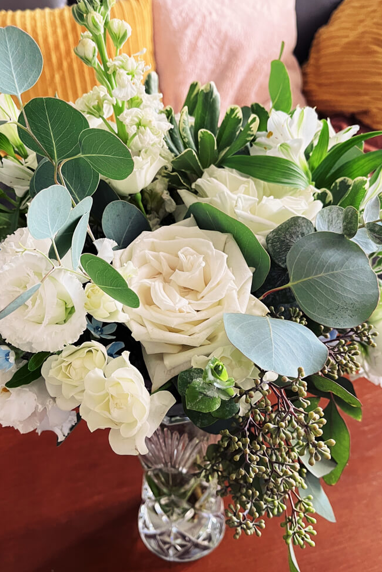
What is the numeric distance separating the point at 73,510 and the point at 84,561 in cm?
7

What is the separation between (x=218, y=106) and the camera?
0.51 meters

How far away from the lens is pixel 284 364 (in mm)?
356

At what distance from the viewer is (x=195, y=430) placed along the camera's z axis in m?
0.55

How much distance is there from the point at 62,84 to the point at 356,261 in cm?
127

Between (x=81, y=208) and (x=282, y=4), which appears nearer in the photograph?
(x=81, y=208)

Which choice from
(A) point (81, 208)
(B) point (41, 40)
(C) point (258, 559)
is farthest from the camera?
(B) point (41, 40)

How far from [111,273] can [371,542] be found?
1.59ft

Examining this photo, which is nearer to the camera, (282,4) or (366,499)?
(366,499)

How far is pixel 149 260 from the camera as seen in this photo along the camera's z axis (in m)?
0.41

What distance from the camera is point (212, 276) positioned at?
1.28 feet

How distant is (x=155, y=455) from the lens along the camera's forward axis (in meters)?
0.59

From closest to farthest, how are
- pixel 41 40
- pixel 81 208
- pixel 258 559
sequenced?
pixel 81 208
pixel 258 559
pixel 41 40

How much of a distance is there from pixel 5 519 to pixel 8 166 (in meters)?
0.44

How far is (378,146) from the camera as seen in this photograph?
1.50 meters

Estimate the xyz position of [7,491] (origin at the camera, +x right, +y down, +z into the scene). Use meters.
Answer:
(-0.24, 0.27, 0.68)

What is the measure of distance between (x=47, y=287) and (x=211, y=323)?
12cm

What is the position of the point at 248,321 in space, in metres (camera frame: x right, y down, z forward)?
(0.04, 0.02, 0.37)

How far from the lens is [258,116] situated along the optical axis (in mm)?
534

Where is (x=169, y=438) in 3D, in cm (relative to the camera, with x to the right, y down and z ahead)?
(-2, 16, 56)

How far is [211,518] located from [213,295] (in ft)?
1.25

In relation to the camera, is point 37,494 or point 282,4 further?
point 282,4

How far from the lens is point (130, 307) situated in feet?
1.15
